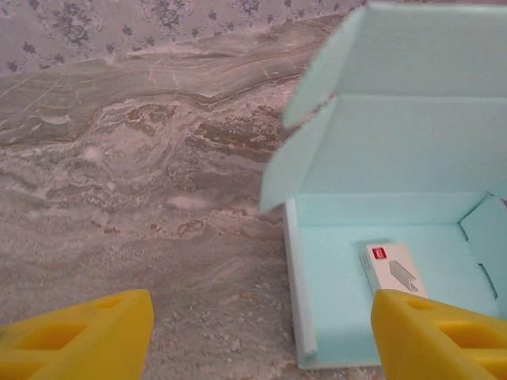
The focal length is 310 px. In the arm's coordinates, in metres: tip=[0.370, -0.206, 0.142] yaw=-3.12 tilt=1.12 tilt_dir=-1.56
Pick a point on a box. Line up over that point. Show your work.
Box: at (395, 158)
Where the gripper would land: (256, 373)
Gap right in the picture ≈ 0.075 m
Gap up in the picture ≈ 0.090 m
Picture right, in the arm's axes = (cos(yaw), sin(yaw)) = (cos(-3.12), sin(-3.12)) = (-1.000, -0.022)
Picture up, in the arm's axes = (-sin(yaw), cos(yaw)) = (0.022, -1.000)
Move = gap right * picture right + gap up * picture up = 0.075 * (-1.000, -0.022) + 0.090 * (0.022, -1.000) = (-0.073, -0.092) m
New position = tip + move = (0.370, -0.206) + (-0.073, -0.092) = (0.297, -0.298) m
Length of the move = sqrt((-0.073)^2 + (-0.092)^2) = 0.117 m
Lined up before moving (within 0.02 m)? 0.117 >= 0.02, so no
